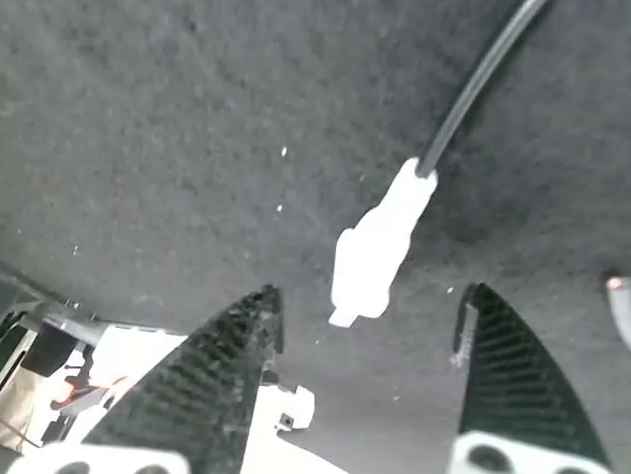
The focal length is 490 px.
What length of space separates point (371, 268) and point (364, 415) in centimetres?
14.1

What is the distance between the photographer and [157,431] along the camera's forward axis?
83mm

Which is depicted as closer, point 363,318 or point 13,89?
point 13,89

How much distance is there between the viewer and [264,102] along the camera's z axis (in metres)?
0.109

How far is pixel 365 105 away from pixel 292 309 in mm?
95

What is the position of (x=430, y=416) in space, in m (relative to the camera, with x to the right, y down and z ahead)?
(0.053, 0.083, 0.227)

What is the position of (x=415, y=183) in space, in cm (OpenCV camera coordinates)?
(2.3, -1.2, 11.3)

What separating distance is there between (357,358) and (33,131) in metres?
0.138

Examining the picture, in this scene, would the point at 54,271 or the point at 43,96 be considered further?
the point at 54,271

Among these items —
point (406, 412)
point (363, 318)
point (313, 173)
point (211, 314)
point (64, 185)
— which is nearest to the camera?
point (313, 173)

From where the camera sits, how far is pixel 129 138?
0.128 meters

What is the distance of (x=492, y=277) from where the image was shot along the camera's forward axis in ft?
0.452

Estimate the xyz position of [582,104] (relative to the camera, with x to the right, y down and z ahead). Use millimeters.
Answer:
(50, -25, 92)

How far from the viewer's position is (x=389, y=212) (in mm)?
121

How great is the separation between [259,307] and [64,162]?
2.95 inches

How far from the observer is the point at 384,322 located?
171mm

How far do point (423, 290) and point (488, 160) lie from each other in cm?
5.5

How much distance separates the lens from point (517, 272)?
134 mm

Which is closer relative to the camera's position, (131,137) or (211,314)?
(131,137)

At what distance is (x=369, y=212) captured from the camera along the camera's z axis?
12.8 centimetres

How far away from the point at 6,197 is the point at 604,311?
19.1cm

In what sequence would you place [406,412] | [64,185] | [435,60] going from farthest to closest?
[406,412] → [64,185] → [435,60]

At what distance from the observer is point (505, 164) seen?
10.7 centimetres
